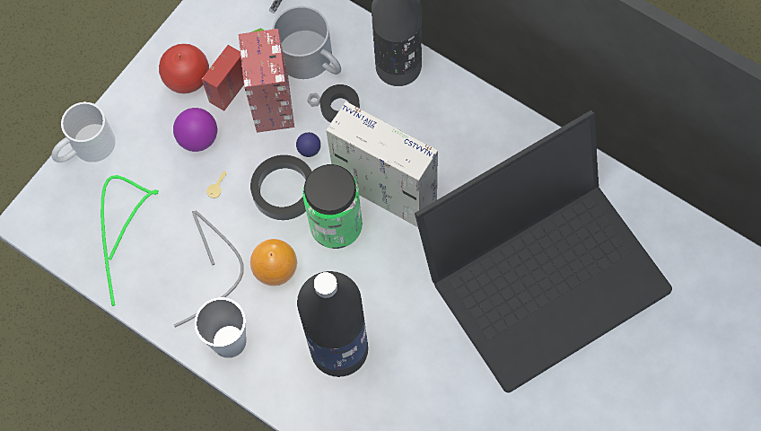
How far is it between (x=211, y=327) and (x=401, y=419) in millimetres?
318

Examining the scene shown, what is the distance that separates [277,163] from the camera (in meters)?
2.175

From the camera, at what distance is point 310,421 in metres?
2.043

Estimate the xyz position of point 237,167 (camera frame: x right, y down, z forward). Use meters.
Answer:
(-0.229, -0.077, 2.198)

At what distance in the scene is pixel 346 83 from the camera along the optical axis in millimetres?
2246

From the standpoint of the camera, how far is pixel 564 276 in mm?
2100

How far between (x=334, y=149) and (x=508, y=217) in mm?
283

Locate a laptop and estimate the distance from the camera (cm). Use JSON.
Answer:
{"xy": [537, 257], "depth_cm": 211.3}

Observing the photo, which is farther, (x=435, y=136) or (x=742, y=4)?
(x=742, y=4)

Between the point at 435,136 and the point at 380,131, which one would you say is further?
the point at 435,136

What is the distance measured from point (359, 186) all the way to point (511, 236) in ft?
0.818

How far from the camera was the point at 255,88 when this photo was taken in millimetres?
2076

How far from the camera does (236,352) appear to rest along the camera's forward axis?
2.059 meters

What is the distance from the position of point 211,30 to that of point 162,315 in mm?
500

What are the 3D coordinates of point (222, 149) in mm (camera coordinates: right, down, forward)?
(-255, -106, 2210)

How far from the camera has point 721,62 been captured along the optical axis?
6.401ft

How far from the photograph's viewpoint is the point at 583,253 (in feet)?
6.934
